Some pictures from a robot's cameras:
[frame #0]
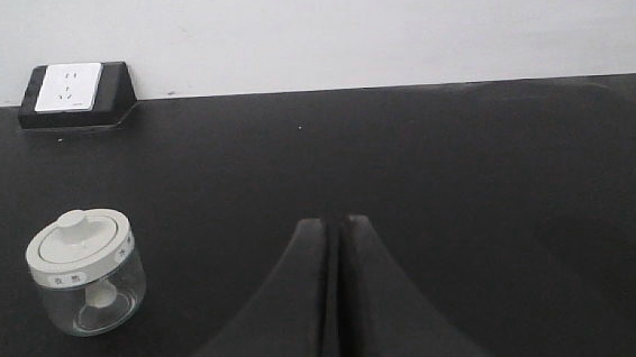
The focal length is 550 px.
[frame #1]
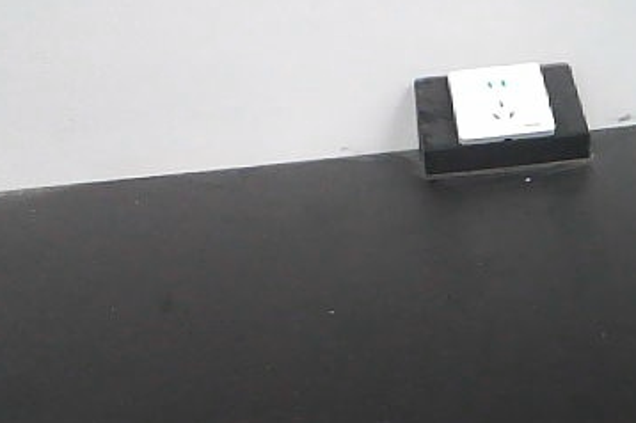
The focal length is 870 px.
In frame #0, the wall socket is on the left.
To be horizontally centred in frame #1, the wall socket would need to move left.
